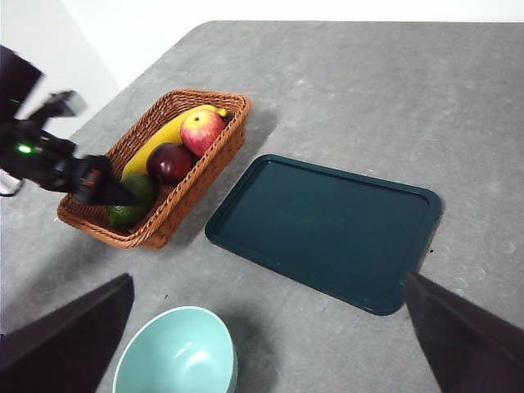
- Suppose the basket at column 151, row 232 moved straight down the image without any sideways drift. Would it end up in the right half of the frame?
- No.
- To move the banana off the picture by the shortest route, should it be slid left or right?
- Left.
